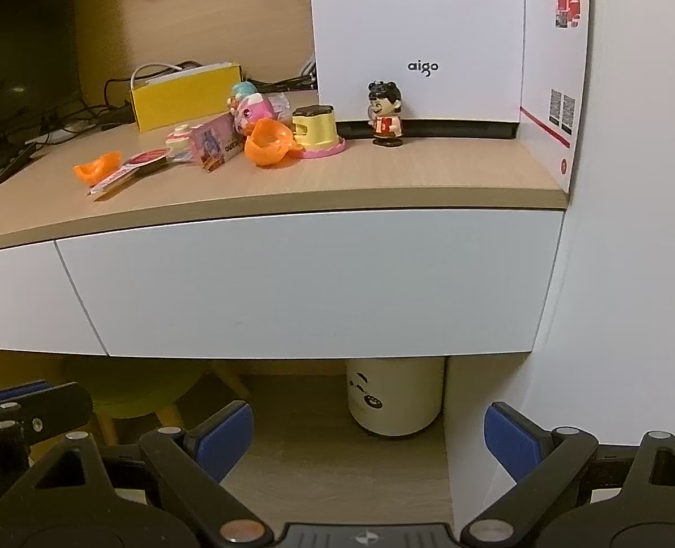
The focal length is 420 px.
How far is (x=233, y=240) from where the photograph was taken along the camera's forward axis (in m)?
0.359

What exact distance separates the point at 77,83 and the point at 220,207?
2.431ft

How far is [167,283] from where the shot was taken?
0.388m

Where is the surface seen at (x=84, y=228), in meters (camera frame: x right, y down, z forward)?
(-0.251, -0.050, 0.363)

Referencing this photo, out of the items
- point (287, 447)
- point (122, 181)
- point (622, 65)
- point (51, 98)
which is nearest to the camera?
point (622, 65)

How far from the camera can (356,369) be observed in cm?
99.5

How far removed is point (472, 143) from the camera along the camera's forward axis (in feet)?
1.379

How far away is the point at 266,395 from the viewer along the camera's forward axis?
1.239 m

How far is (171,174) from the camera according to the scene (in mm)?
417

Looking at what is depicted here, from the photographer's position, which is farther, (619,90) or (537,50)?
(537,50)

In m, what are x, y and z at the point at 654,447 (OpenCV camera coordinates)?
(0.067, 0.036, 0.065)

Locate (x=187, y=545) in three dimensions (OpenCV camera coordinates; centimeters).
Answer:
(-2.3, 3.9, 5.0)

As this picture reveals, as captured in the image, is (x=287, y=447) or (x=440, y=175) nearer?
(x=440, y=175)

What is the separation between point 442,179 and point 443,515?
86.1cm

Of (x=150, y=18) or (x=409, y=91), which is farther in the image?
(x=150, y=18)

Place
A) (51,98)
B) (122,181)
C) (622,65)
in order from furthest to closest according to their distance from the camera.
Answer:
(51,98), (122,181), (622,65)

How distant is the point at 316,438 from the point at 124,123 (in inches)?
37.03

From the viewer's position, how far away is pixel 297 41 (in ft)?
2.621

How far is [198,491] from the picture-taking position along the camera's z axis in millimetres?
63

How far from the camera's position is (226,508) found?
0.193 ft

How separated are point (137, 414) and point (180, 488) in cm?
93.8

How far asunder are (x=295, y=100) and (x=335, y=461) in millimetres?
865

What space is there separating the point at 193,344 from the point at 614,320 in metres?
0.393
